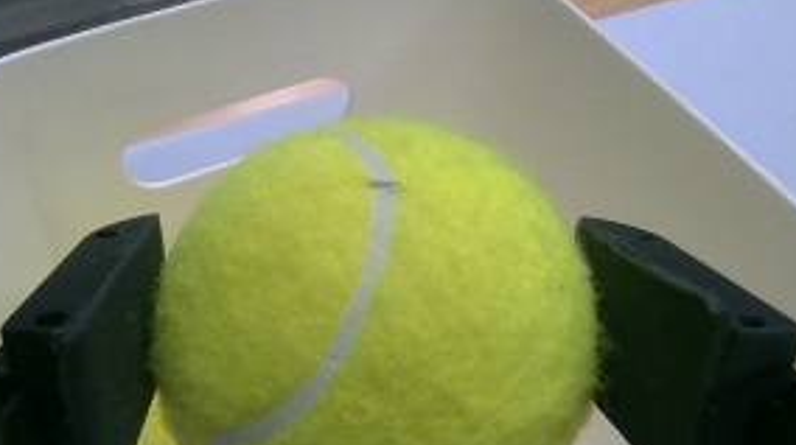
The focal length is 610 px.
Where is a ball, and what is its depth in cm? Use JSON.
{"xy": [374, 348], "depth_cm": 7.7}
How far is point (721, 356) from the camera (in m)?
0.076
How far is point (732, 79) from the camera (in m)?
0.370
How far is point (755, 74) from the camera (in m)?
0.373
